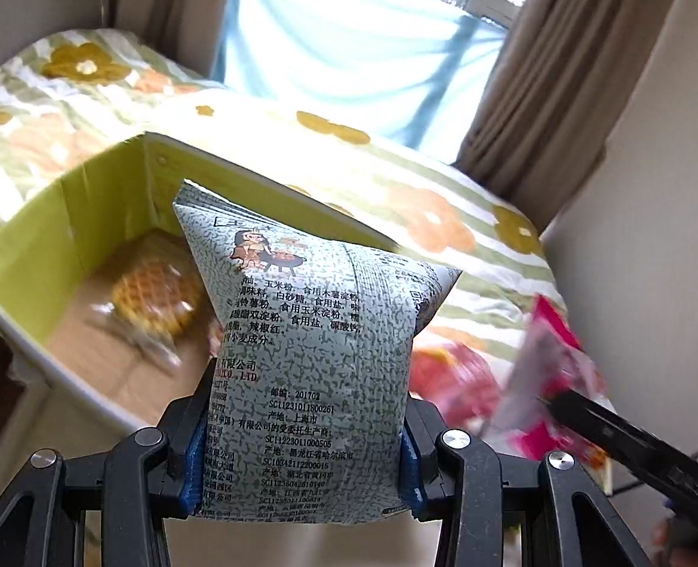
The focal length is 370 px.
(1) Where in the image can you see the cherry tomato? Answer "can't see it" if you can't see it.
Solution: can't see it
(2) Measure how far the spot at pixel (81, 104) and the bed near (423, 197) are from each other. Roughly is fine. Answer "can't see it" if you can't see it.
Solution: roughly 1033 mm
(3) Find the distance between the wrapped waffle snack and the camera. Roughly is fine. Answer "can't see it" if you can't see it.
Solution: roughly 319 mm
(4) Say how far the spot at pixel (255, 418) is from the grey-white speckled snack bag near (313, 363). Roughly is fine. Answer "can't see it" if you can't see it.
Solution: roughly 19 mm
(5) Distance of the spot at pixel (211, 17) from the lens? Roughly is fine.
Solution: roughly 1076 mm
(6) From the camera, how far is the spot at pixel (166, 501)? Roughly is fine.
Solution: roughly 59 mm
